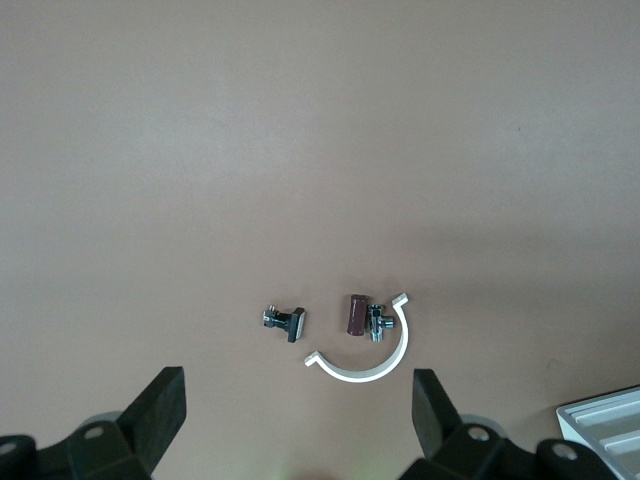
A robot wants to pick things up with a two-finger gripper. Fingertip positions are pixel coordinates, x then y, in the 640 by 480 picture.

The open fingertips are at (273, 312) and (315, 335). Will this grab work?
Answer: No

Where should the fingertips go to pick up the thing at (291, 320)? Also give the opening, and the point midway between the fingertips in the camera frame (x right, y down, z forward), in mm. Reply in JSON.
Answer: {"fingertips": [[261, 325], [308, 322]], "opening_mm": 77, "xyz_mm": [-63, 131, 637]}

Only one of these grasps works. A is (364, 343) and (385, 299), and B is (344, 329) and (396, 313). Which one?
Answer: A

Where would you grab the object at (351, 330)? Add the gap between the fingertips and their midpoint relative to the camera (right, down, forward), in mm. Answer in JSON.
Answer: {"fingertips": [[344, 301], [386, 335]], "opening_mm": 90, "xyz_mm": [69, 121, 631]}

